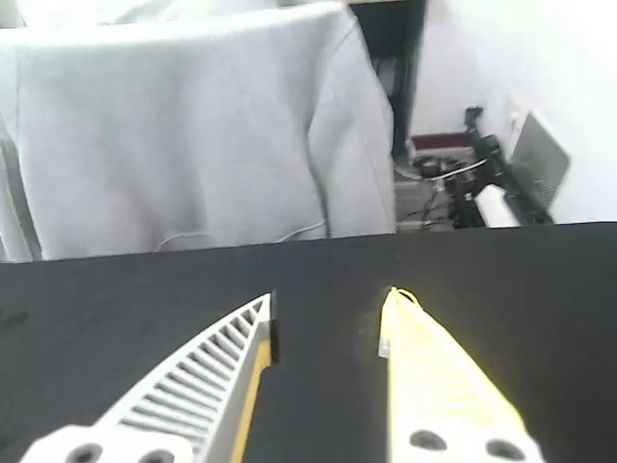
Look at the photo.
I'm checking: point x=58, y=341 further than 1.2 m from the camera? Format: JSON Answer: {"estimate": false}
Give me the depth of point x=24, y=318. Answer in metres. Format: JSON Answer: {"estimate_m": 0.497}
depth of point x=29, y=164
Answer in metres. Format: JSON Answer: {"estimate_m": 0.580}
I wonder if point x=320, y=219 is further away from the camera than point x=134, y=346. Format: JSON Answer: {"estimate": true}
